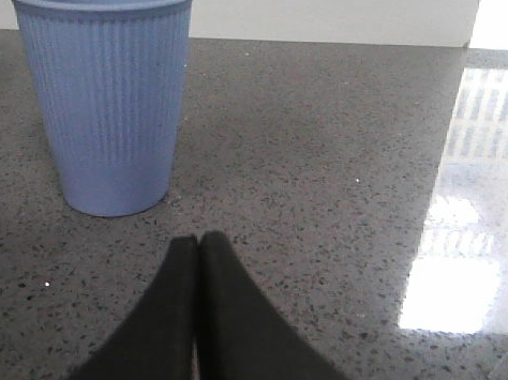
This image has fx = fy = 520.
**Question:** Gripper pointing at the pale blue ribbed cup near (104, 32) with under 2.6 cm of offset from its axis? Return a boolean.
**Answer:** False

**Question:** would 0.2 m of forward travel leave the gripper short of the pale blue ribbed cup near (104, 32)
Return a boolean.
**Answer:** False

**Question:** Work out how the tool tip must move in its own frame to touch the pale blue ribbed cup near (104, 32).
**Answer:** Left by 3.9 cm, up by 3.4 cm and forward by 11.2 cm

